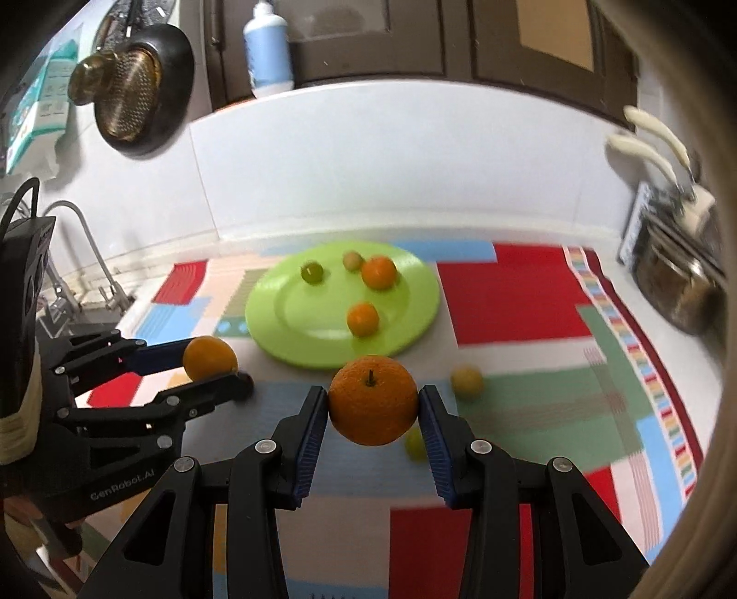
The estimated distance from the surface at (371, 317) to the surface at (553, 135) is 0.359m.
The distance of the surface at (321, 487) from the surface at (522, 364) is about 0.206m.
Along the camera's viewing axis, the surface at (344, 502) is 0.165m out.
Seen from the camera, of the surface at (553, 135) and the surface at (241, 412) the further one is the surface at (553, 135).
The camera sees the surface at (427, 412) at a depth of 0.096m.
The surface at (522, 364) has a depth from the camera of 0.241m.
From the viewpoint of this photo, the surface at (371, 317) is 0.262m away.
